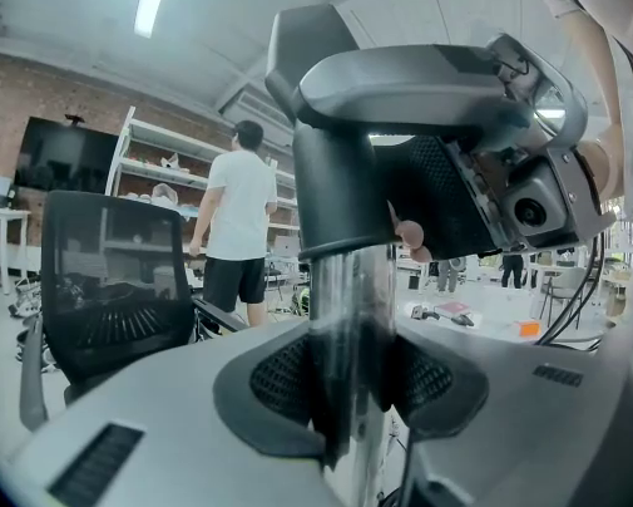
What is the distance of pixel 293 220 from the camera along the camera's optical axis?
4214 mm

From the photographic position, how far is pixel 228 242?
3.911 ft

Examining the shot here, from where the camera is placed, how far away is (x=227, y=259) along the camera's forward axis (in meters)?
1.202

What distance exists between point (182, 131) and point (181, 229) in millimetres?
2846

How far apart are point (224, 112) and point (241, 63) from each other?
0.932 m

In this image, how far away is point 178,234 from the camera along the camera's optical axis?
69.2 cm

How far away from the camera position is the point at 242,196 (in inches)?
46.59

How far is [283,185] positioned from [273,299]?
2382 mm

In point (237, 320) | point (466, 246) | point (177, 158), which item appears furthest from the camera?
point (177, 158)

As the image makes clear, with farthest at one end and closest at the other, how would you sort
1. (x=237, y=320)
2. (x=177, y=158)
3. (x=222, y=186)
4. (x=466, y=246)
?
(x=177, y=158) → (x=222, y=186) → (x=237, y=320) → (x=466, y=246)

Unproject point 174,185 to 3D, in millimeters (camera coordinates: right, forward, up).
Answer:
(-2129, 2443, 923)

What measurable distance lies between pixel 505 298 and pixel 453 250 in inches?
59.68

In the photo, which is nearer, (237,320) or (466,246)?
(466,246)

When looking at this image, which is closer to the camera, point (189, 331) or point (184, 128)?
point (189, 331)

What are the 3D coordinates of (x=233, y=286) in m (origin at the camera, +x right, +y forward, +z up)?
(-0.549, 1.257, -0.227)

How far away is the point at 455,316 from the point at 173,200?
314.2 cm

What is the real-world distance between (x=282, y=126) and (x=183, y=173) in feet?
5.787

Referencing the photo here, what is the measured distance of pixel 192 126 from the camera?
2.412 m

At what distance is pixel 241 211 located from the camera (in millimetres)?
1199

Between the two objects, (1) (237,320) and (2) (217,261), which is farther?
(2) (217,261)

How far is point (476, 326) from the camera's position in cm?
101.5

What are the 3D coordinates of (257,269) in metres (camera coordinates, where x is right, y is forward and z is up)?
(-0.421, 1.373, -0.116)

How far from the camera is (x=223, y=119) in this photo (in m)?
2.622
